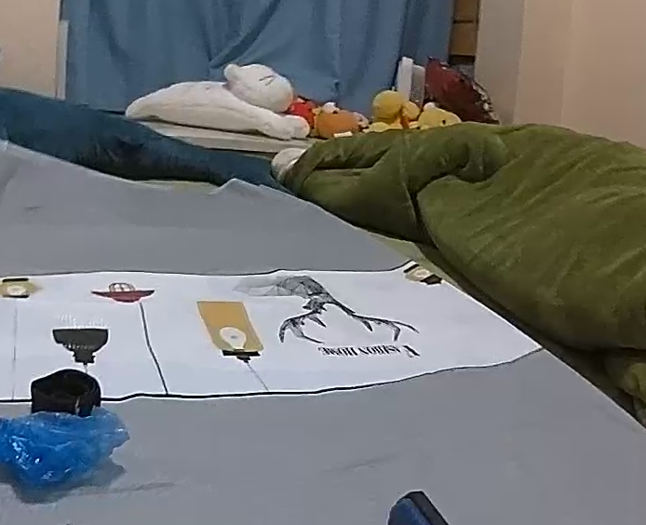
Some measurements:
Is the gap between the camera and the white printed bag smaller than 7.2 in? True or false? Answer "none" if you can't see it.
none
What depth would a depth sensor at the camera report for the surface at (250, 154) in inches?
It's about 58.7 in away.
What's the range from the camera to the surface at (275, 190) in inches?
It's roughly 51.7 in from the lens.
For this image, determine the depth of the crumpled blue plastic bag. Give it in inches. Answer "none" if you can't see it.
Depth: 12.6 in.
